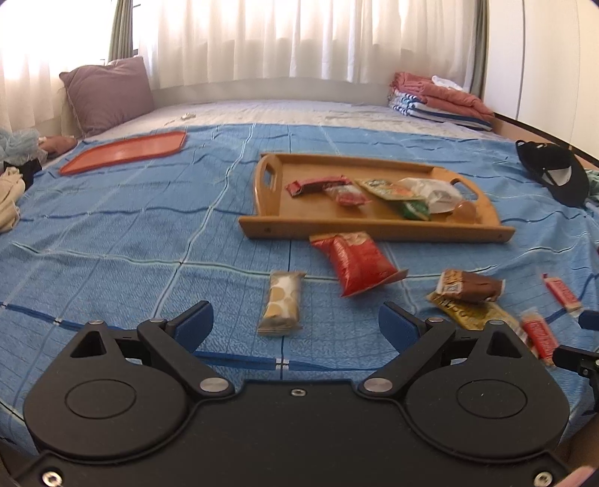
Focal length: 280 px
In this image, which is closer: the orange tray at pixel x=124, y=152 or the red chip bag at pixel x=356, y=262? It looks like the red chip bag is nearer.
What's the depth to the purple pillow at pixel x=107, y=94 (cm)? It's 102 centimeters away.
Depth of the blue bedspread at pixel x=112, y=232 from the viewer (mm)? Maybe 308 millimeters.
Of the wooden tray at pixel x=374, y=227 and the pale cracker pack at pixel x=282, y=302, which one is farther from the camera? Probably the wooden tray.
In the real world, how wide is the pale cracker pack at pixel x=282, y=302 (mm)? Just about 25 millimeters.
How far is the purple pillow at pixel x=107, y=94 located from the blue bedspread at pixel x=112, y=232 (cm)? I'd say 122 centimeters.
